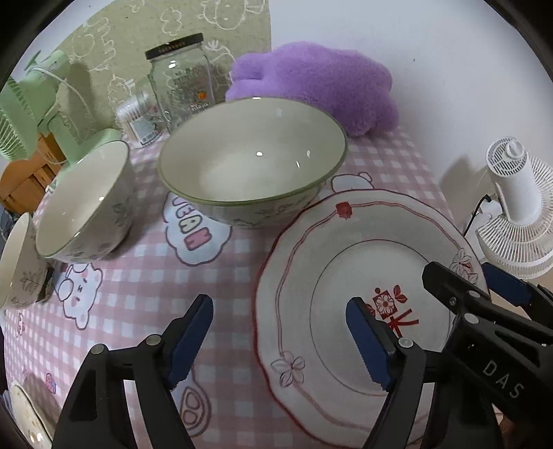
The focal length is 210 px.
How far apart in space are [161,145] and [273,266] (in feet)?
0.838

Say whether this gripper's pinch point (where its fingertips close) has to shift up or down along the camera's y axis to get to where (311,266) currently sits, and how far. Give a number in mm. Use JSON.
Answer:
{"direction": "up", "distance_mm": 19}

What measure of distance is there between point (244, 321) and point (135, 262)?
112 millimetres

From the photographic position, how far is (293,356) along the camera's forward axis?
10.0 cm

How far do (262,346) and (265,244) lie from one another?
8.4 centimetres

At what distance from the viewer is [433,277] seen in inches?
4.10

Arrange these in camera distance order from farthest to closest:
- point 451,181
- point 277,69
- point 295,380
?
1. point 451,181
2. point 277,69
3. point 295,380

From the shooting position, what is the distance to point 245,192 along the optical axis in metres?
0.165

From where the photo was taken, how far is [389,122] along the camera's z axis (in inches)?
8.45

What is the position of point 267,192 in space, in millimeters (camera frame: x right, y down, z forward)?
(-9, -39, 166)

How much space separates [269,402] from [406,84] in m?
0.449

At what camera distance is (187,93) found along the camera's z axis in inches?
7.49

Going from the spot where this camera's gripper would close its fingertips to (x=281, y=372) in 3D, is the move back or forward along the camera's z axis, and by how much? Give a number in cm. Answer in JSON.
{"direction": "back", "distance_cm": 3.9}

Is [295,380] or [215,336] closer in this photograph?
[295,380]

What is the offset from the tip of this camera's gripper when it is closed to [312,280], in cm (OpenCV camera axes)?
(2.3, -0.9, 0.5)

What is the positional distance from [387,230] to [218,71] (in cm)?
28.0

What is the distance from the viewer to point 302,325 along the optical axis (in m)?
0.132

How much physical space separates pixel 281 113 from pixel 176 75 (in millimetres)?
147

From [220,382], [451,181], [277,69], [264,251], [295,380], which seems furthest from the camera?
[451,181]

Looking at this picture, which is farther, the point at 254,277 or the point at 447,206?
the point at 447,206

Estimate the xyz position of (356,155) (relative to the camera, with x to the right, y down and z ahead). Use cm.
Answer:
(8.9, -9.8, 21.7)

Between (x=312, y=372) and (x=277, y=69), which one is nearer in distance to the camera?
(x=312, y=372)

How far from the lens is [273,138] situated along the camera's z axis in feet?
0.535

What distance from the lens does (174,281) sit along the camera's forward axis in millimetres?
150

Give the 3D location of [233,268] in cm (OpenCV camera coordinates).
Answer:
(-3.3, 2.0, 15.5)

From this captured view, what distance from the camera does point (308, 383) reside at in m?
0.094

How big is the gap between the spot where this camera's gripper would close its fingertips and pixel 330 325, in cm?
4.2
